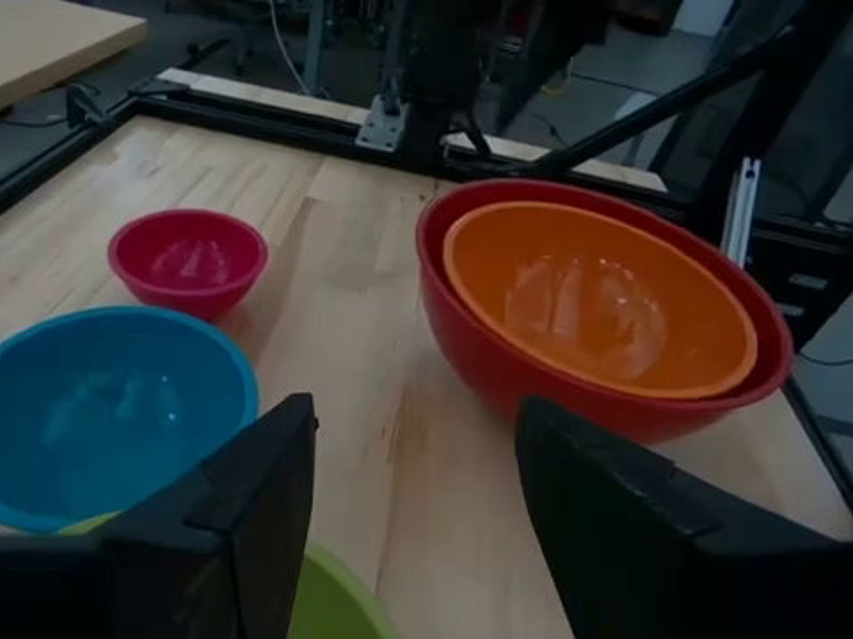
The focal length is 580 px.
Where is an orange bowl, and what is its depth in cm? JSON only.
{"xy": [590, 293], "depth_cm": 47.2}
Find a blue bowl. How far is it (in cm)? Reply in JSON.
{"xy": [109, 396], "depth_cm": 36.2}
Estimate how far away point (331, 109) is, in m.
0.817
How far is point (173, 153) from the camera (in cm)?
67.4
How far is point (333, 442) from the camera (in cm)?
38.6
